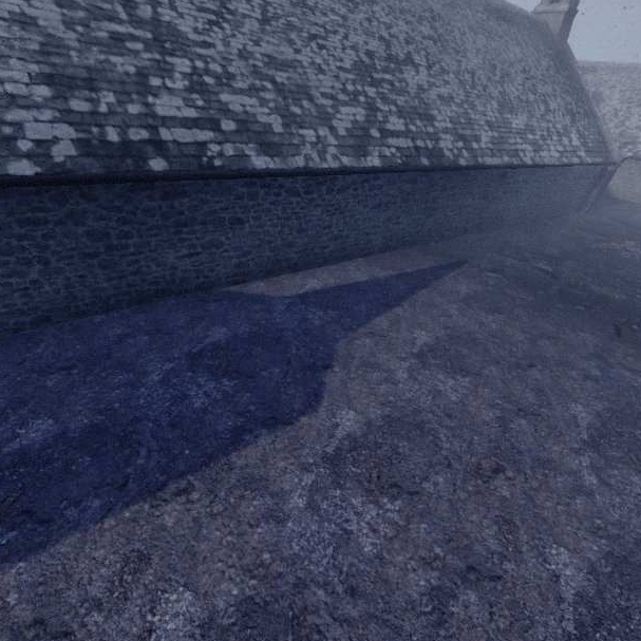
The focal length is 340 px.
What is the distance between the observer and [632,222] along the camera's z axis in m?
20.7

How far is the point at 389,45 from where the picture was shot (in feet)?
37.1

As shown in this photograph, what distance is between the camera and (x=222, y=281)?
8.60 m

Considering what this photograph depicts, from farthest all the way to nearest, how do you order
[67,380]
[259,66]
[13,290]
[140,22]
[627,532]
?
[259,66] > [140,22] > [13,290] > [67,380] > [627,532]

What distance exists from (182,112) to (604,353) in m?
11.2

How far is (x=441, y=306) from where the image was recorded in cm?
938

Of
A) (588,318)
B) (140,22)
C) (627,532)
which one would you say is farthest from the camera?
(588,318)

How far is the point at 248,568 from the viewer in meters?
3.89

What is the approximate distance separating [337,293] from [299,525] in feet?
19.7

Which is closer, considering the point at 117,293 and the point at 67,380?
the point at 67,380

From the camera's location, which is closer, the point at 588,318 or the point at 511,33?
the point at 588,318

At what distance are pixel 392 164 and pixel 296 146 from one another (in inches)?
123

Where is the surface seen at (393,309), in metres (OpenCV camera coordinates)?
(1.91, -0.28, 8.92)

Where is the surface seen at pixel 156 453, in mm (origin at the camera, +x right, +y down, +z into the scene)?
(-2368, 1923, 4857)

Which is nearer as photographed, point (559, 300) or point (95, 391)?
point (95, 391)

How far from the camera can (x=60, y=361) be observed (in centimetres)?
601

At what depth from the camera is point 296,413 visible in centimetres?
577

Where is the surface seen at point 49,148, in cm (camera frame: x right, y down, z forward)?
(-446, -283, 548)

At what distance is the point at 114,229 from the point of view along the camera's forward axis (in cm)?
652

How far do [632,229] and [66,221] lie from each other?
25.9 m

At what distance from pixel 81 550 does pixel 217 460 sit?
5.64ft

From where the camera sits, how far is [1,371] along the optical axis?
5.67 meters

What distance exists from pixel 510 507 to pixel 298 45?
37.8 feet
